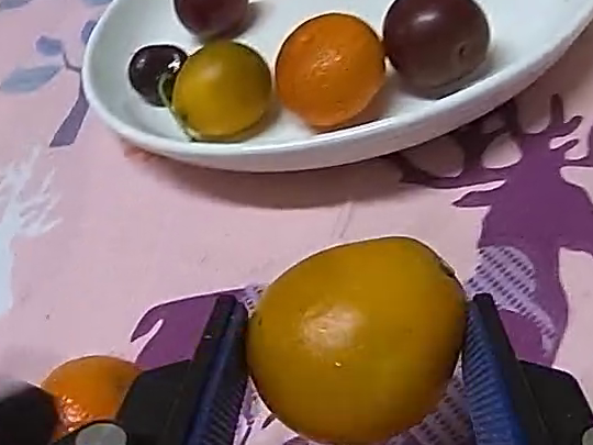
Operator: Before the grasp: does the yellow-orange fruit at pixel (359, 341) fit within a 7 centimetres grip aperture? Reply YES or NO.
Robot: YES
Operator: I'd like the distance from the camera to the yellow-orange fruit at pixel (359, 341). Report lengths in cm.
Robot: 10.4 centimetres
